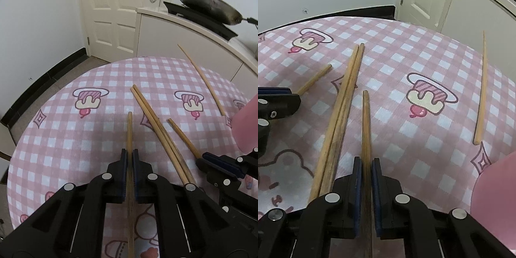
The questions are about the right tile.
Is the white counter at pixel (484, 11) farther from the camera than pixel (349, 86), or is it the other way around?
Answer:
The white counter at pixel (484, 11)
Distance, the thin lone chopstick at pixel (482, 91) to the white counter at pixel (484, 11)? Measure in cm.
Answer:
26 centimetres
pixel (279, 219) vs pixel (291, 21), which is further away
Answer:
Pixel (291, 21)
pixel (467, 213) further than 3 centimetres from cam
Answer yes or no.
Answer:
Yes
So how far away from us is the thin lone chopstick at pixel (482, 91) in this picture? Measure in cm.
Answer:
18 centimetres
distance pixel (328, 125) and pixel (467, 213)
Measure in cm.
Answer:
11 centimetres
